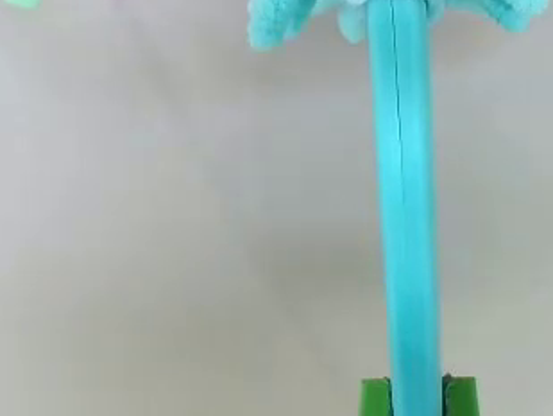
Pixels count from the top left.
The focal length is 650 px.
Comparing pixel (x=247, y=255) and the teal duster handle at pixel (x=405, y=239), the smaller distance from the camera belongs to the teal duster handle at pixel (x=405, y=239).
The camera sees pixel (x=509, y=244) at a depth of 12.9 inches.
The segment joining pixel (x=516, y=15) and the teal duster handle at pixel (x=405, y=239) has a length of 1.9 inches.
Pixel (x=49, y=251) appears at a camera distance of 14.5 inches.
